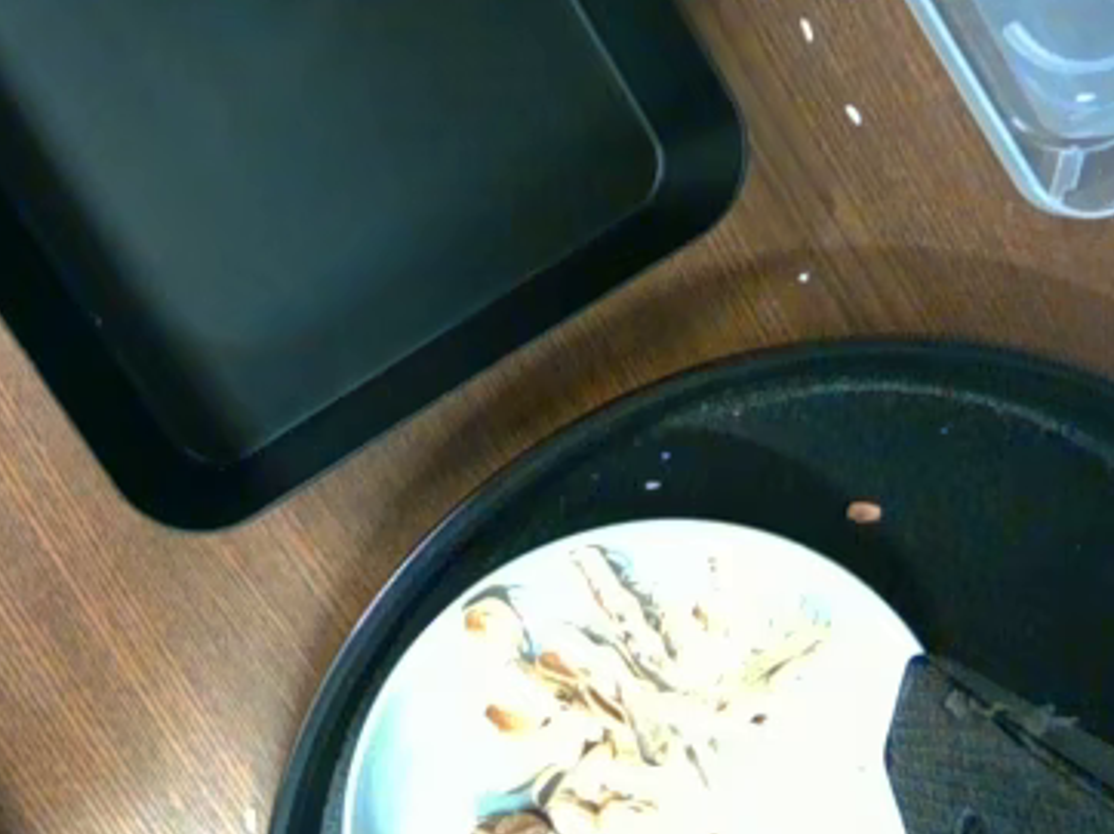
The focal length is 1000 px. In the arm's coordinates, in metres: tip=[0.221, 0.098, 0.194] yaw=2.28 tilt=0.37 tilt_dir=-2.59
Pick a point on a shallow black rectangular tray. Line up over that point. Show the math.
Shallow black rectangular tray: at (266, 53)
Spot straight below the gripper: (372, 422)
Gap right in the picture: about -0.031 m
Gap up in the picture: about 0.104 m
Picture right, in the arm's axes = (cos(yaw), sin(yaw)) = (cos(2.28), sin(2.28)) = (-0.651, 0.759)
Picture up, in the arm's axes = (-sin(yaw), cos(yaw)) = (-0.759, -0.651)
Move = gap right * picture right + gap up * picture up = -0.031 * (-0.651, 0.759) + 0.104 * (-0.759, -0.651) = (-0.059, -0.091) m
New position = tip + move = (0.221, 0.098) + (-0.059, -0.091) = (0.162, 0.007) m
Distance to move = sqrt((-0.059)^2 + (-0.091)^2) = 0.108 m
Lined up before the move (within 0.02 m)? 0.108 >= 0.02, so no
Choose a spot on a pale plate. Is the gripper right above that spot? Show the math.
Pale plate: at (820, 826)
Spot straight below the gripper: (372, 422)
Gap right in the picture: about 0.143 m
Gap up in the picture: about -0.132 m
Picture right, in the arm's axes = (cos(yaw), sin(yaw)) = (cos(2.28), sin(2.28)) = (-0.651, 0.759)
Picture up, in the arm's axes = (-sin(yaw), cos(yaw)) = (-0.759, -0.651)
Move = gap right * picture right + gap up * picture up = 0.143 * (-0.651, 0.759) + (-0.132) * (-0.759, -0.651) = (0.007, 0.194) m
New position = tip + move = (0.221, 0.098) + (0.007, 0.194) = (0.228, 0.292) m
Distance to move = sqrt(0.007^2 + 0.194^2) = 0.194 m
Lined up (within 0.02 m)? 0.194 >= 0.02, so no
